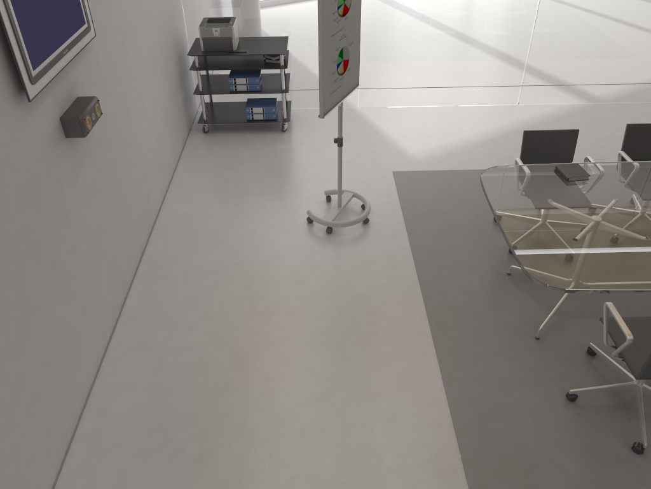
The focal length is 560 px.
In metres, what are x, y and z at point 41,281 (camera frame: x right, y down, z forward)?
(-1.40, 0.18, 2.79)

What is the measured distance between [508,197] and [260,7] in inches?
143

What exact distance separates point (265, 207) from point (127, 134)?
1.31m

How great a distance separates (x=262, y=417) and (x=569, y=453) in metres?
1.66

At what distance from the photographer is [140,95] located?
4447 millimetres

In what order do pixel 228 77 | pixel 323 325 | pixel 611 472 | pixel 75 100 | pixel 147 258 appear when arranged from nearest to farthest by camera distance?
1. pixel 611 472
2. pixel 75 100
3. pixel 323 325
4. pixel 147 258
5. pixel 228 77

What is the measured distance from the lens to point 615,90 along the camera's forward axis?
655 centimetres

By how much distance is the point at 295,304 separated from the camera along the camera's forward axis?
12.9 ft

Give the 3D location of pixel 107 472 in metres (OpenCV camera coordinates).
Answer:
(-1.13, 1.18, 2.92)

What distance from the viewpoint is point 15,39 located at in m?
2.50

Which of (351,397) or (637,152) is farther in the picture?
(637,152)

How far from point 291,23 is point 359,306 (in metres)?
3.54

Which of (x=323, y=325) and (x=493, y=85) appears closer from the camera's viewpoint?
(x=323, y=325)

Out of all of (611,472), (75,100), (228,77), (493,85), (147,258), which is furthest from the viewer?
(493,85)

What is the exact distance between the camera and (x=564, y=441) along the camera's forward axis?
304cm

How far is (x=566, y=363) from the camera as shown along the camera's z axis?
347 cm

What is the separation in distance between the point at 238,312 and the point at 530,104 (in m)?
4.60

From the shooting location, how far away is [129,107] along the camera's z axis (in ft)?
13.7

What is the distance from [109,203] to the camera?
3716 millimetres

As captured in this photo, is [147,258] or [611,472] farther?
[147,258]

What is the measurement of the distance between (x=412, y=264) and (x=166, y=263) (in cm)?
187

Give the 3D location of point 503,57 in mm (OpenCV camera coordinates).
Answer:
(1982, -2081, 6288)

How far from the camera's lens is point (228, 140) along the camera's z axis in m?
5.96
